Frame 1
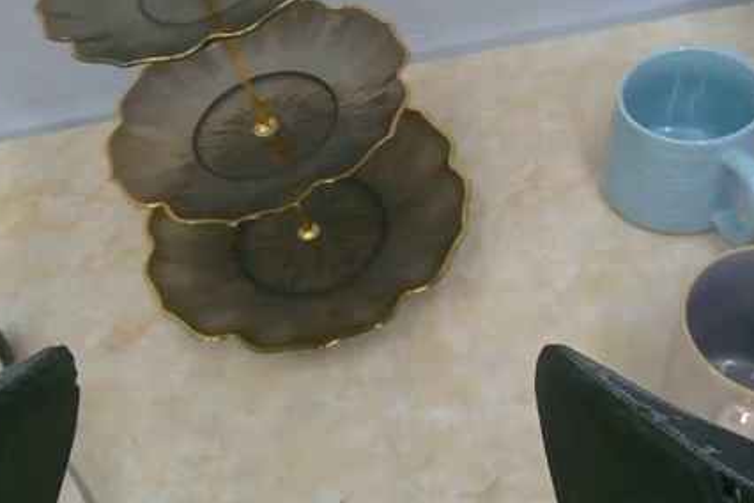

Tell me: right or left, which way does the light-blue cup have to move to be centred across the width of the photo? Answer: left
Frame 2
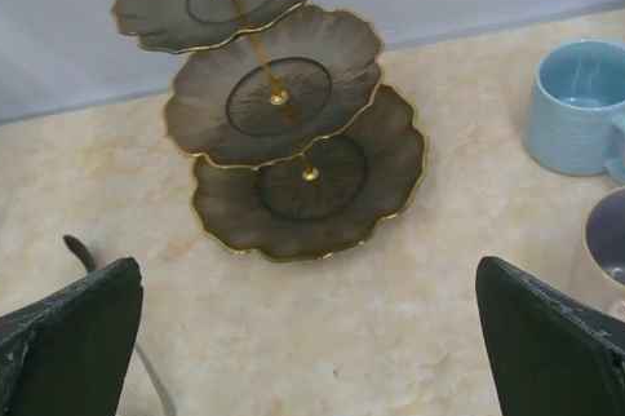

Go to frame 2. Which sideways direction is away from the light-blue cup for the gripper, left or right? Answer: left
